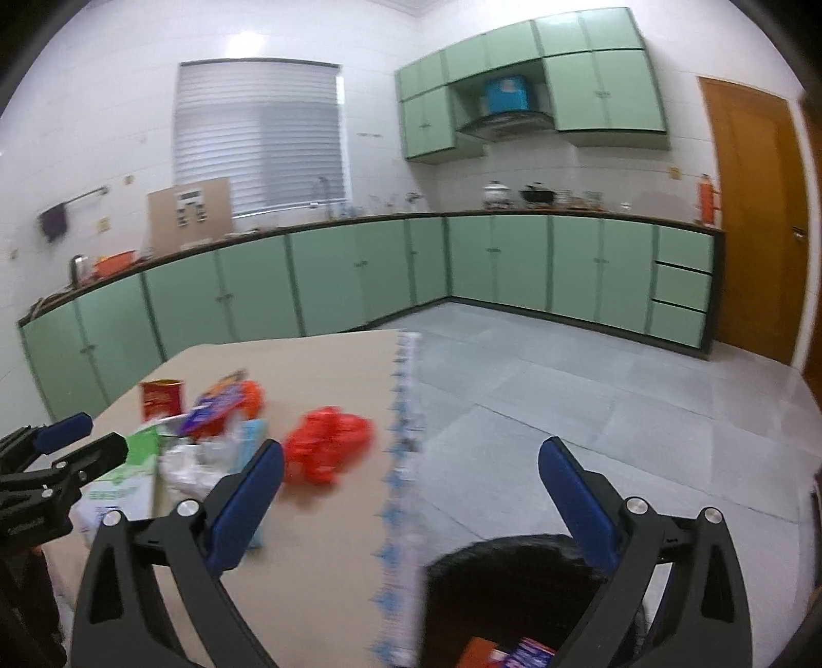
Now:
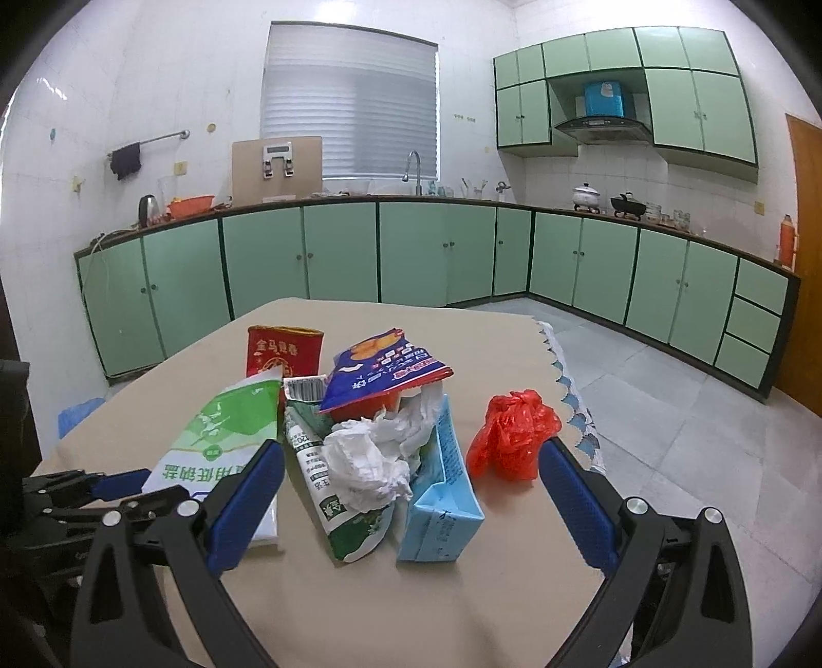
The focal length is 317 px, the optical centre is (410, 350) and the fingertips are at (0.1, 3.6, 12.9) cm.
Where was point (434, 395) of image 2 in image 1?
[240, 421]
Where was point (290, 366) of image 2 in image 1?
[167, 410]
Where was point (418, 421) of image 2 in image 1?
[228, 442]
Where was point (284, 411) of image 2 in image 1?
[160, 444]
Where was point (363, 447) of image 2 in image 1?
[183, 462]
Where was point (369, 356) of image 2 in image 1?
[215, 395]
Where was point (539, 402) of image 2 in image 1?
[341, 416]
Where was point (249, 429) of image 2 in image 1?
[140, 461]
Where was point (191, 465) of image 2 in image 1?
[106, 490]
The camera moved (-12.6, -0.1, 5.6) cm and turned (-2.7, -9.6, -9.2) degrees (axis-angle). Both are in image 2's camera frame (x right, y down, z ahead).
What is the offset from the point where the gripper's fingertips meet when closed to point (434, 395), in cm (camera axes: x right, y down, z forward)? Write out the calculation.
Match in image 1: (240, 421)
Lens distortion: too large to triangulate
Estimated depth ≈ 20.7 cm
Right of the camera = (x - centre x) × depth / focal length = (434 - 410) × 20.7 / 317 = 1.6 cm
Down from the camera = (y - centre y) × depth / focal length = (395 - 350) × 20.7 / 317 = 2.9 cm
Offset = (right, down, depth) - fingertips = (1.6, 2.9, 20.7) - (0.1, 3.6, 12.9) = (1.5, -0.7, 7.8) cm
Would the fingertips close on that exact spot? no
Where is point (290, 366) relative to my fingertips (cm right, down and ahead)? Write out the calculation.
Match in image 1: (167, 410)
Lens distortion: too large to triangulate
Estimated depth ≈ 26.7 cm
Right of the camera ≈ -10.7 cm
Down from the camera ≈ 1.5 cm
Offset = (right, down, depth) - fingertips = (-10.7, 1.5, 26.7) - (0.1, 3.6, 12.9) = (-10.8, -2.1, 13.8) cm
Would the fingertips close on that exact spot? no
